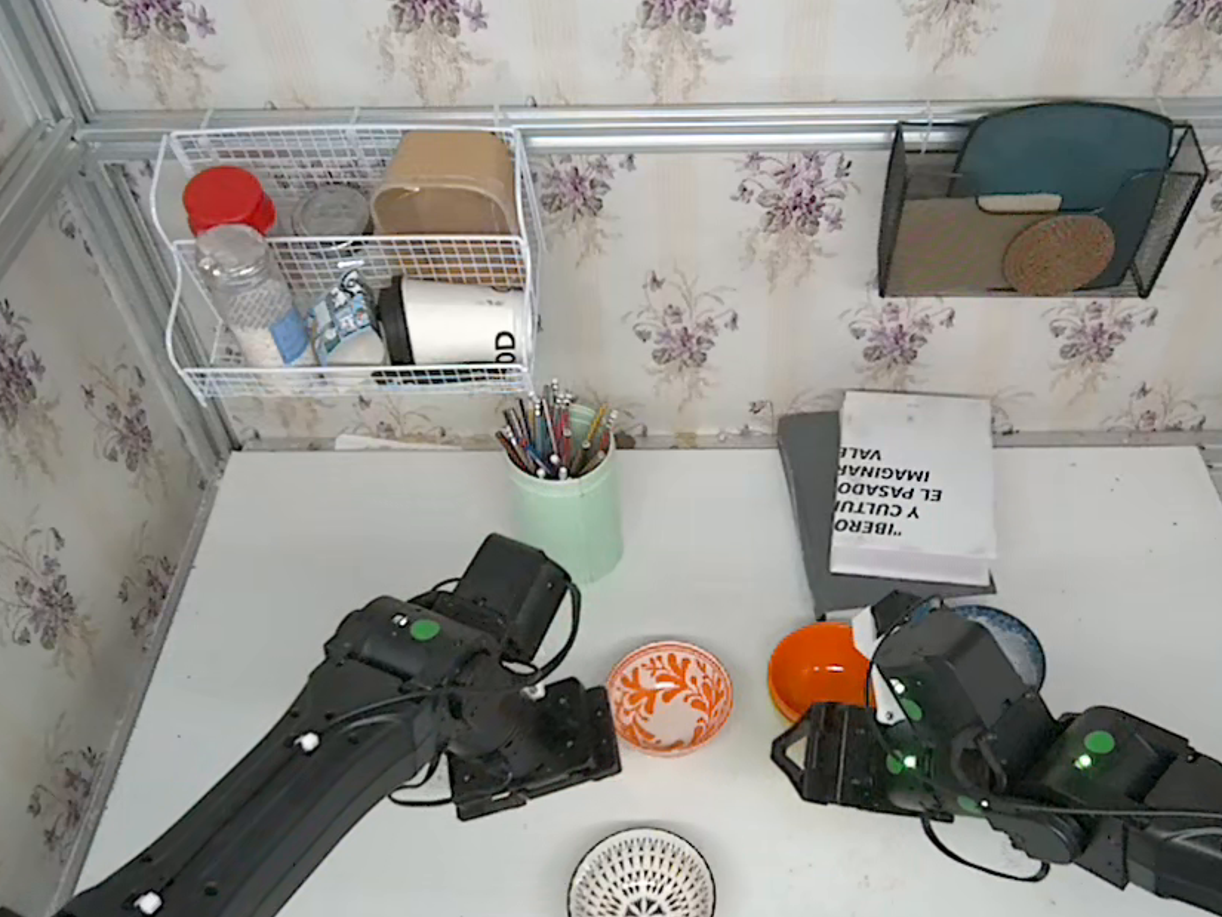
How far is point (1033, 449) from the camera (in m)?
1.238
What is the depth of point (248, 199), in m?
0.934
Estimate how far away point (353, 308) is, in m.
0.940
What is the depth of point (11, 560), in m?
0.910
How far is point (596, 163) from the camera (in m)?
1.032
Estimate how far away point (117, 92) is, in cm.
95.5
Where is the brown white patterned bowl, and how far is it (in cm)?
(642, 899), 87.7 cm
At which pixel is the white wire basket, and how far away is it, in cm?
(311, 262), 95.5 cm
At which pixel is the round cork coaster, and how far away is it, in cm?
(1044, 255), 99.0 cm
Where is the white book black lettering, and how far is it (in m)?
(913, 499), 1.068 m
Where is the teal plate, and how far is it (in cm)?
(1107, 163), 97.2 cm
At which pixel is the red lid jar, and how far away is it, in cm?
(218, 197), 93.0 cm
